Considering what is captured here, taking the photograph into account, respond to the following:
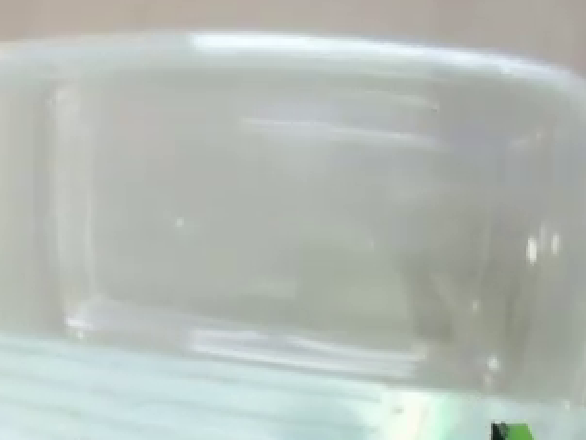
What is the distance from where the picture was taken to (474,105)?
1.192 feet

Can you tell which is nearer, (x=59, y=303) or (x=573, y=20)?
(x=573, y=20)

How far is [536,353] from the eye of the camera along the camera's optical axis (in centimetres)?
37.5

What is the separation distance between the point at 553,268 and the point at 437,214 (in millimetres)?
71

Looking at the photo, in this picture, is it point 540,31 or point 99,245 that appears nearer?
point 540,31

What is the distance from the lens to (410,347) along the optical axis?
39.2 centimetres

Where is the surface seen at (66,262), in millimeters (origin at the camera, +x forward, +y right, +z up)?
(437, -145, -26)

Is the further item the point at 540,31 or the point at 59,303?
the point at 59,303

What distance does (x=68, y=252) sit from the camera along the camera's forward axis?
1.428 ft

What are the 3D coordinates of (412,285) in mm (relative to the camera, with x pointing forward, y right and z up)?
(387, 66, -36)

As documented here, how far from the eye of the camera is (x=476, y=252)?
37.6 centimetres

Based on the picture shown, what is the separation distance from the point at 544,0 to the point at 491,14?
0.030m

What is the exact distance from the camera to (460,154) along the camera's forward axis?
36.9 cm

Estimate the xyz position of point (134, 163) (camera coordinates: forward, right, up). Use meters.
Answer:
(0.413, -0.094, 0.034)

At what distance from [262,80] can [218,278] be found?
118 millimetres

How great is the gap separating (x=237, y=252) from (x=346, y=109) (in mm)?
104

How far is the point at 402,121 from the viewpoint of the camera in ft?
1.225

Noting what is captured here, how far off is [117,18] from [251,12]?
0.083 metres

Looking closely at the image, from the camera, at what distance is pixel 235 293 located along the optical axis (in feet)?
1.351

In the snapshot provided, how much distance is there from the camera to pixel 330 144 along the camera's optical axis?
15.12 inches

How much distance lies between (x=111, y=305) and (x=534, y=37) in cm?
29.7
